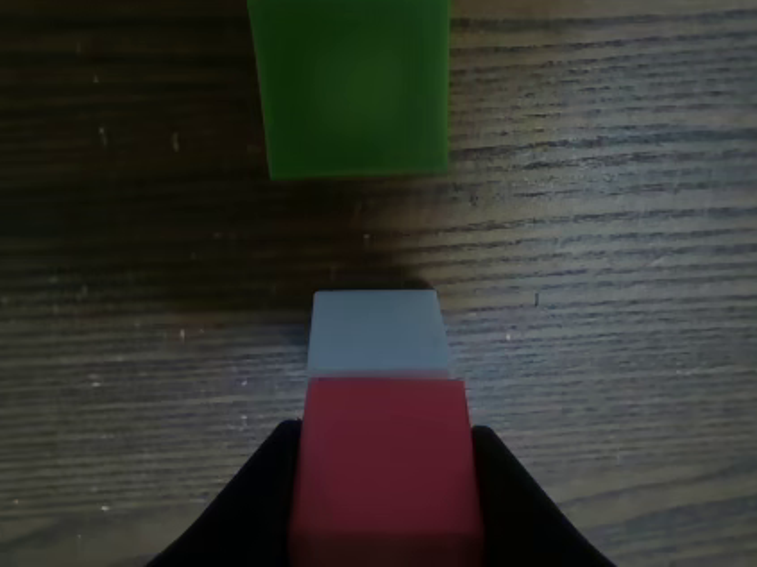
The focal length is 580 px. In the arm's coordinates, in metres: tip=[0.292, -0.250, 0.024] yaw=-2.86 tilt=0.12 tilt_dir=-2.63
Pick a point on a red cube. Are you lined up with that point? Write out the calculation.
Red cube: at (385, 439)
Where the gripper would land: (370, 338)
Gap right in the picture ≈ 0.000 m
Gap up in the picture ≈ 0.012 m (measured parallel to the ground, though from here the point appears below the landing spot)
Picture right, in the arm's axes = (cos(yaw), sin(yaw)) = (cos(-2.86), sin(-2.86)) = (-0.961, -0.278)
Picture up, in the arm's axes = (-sin(yaw), cos(yaw)) = (0.278, -0.961)
Move = gap right × picture right + gap up × picture up = 0.000 × (-0.961, -0.278) + 0.012 × (0.278, -0.961) = (0.003, -0.012) m
Target = tip + move = (0.292, -0.250) + (0.003, -0.012) = (0.295, -0.262) m
Distance to move = √(0.003² + (-0.012)²) = 0.012 m
Lined up (within 0.02 m)? 0.012 < 0.02, so yes
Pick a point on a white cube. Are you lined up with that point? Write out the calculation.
White cube: at (380, 331)
Where the gripper would land: (370, 338)
Gap right in the picture ≈ 0.002 m
Gap up in the picture ≈ 0.013 m
Picture right, in the arm's axes = (cos(yaw), sin(yaw)) = (cos(-2.86), sin(-2.86)) = (-0.961, -0.278)
Picture up, in the arm's axes = (-sin(yaw), cos(yaw)) = (0.278, -0.961)
Move = gap right × picture right + gap up × picture up = 0.002 × (-0.961, -0.278) + 0.013 × (0.278, -0.961) = (0.002, -0.013) m
Target = tip + move = (0.292, -0.250) + (0.002, -0.013) = (0.294, -0.263) m
Distance to move = √(0.002² + (-0.013)²) = 0.013 m
Lined up (within 0.02 m)? 0.013 < 0.02, so yes
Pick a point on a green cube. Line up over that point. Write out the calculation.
Green cube: at (353, 77)
Where the gripper would land: (370, 338)
Gap right in the picture ≈ -0.002 m
Gap up in the picture ≈ 0.061 m
Picture right, in the arm's axes = (cos(yaw), sin(yaw)) = (cos(-2.86), sin(-2.86)) = (-0.961, -0.278)
Picture up, in the arm's axes = (-sin(yaw), cos(yaw)) = (0.278, -0.961)
Move = gap right × picture right + gap up × picture up = -0.002 × (-0.961, -0.278) + 0.061 × (0.278, -0.961) = (0.019, -0.058) m
Target = tip + move = (0.292, -0.250) + (0.019, -0.058) = (0.311, -0.308) m
Distance to move = √(0.019² + (-0.058)²) = 0.061 m
Lined up already (within 0.02 m)? 0.061 ≥ 0.02, so no
